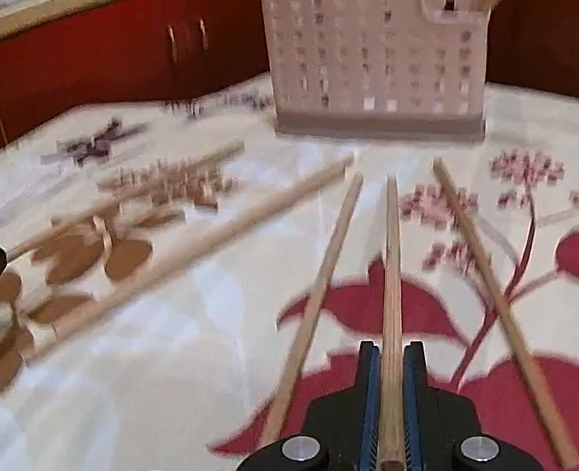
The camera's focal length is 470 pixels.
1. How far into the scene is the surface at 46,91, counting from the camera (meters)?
around 0.781 m
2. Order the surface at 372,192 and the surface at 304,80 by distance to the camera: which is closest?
the surface at 372,192
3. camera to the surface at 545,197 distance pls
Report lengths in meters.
around 0.278 m
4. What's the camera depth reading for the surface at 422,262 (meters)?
around 0.242 m
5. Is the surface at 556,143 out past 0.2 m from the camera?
yep
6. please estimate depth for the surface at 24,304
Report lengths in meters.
around 0.266 m
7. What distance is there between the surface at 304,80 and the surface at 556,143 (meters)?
around 0.221 m
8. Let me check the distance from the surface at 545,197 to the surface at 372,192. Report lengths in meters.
around 0.117 m
